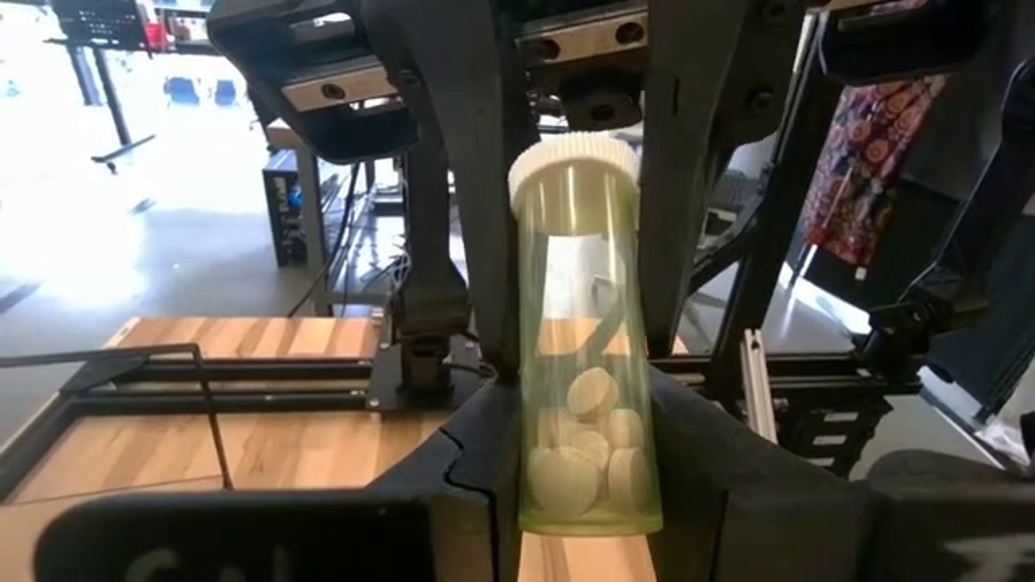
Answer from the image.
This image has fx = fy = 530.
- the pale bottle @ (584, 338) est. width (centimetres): 2.1
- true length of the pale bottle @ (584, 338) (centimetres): 6.5
